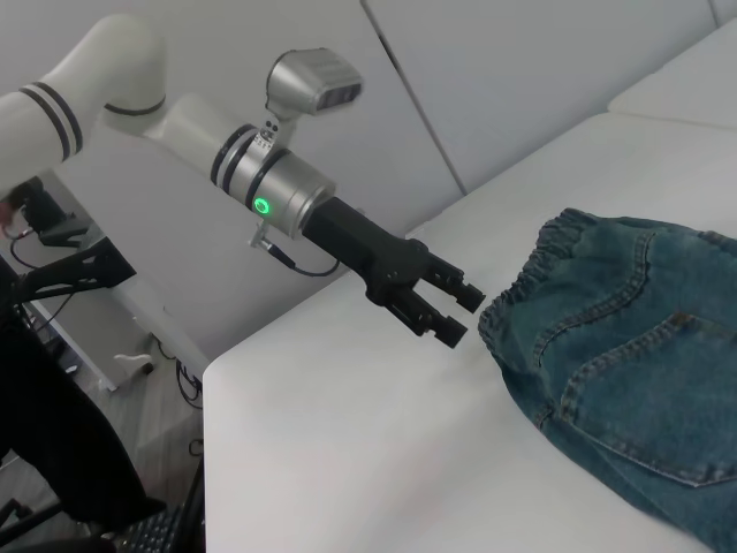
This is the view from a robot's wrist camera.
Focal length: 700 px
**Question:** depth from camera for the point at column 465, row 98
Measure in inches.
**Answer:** 34.4 in

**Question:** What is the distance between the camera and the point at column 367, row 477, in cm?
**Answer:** 52.8 cm

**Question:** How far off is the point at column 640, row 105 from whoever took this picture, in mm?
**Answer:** 848 mm

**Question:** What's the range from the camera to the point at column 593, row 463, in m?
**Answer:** 0.413 m

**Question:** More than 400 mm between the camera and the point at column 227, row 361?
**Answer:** Yes

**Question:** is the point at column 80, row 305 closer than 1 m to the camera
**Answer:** No

